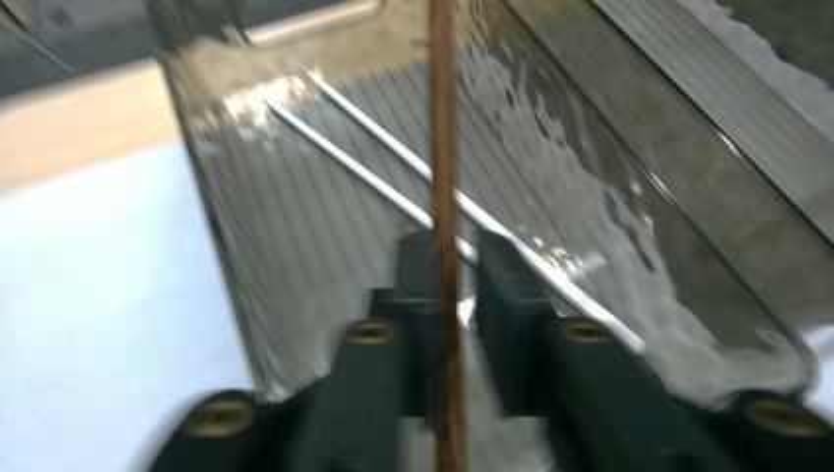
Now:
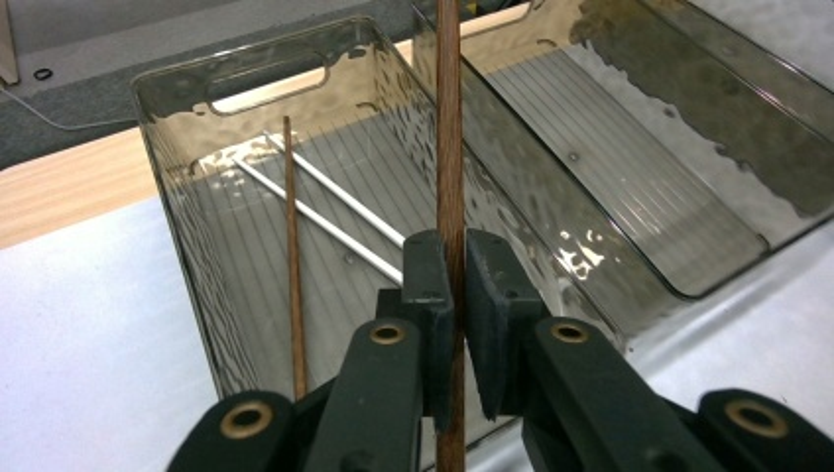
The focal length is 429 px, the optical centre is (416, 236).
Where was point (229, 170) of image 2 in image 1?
[262, 113]
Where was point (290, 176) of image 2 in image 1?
[334, 123]
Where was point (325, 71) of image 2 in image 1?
[380, 1]
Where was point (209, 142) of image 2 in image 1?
[239, 79]
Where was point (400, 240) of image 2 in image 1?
[469, 207]
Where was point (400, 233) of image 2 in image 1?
[467, 198]
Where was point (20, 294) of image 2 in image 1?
[20, 252]
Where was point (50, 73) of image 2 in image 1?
[66, 17]
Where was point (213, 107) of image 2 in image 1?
[244, 34]
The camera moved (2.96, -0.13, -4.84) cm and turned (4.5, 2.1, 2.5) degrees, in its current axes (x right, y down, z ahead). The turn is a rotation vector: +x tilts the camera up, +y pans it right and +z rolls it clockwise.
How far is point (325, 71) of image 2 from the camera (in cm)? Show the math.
In image 1: (380, 1)
Lens distortion: small
Without the rotation = (380, 1) rotated by (-4.5, -2.1, -2.5) degrees = (357, 44)
Disparity in x = 357 - 325 = 32 px
Pixels from centre = 357 - 416 = -59 px
Depth = (focal length × move right - pixels from centre × move ahead) / disparity = (429 × 2.96 - (-59) × (-4.84)) / 32 = (1269.84 - 285.56) / 32 = 984.28 / 32 = 30.8 cm
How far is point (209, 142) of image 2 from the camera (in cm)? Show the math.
In image 1: (239, 79)
Lens distortion: small
Without the rotation = (239, 79) rotated by (-4.5, -2.1, -2.5) degrees = (219, 122)
Disparity in y = 122 - 142 = -20 px
Pixels from centre = 122 - 236 = -114 px
Depth = (focal length × move down - pixels from centre × move ahead) / disparity = (429 × (-0.13) - (-114) × (-4.84)) / (-20) = (-55.77 - 551.76) / (-20) = -607.53 / (-20) = 30.4 cm
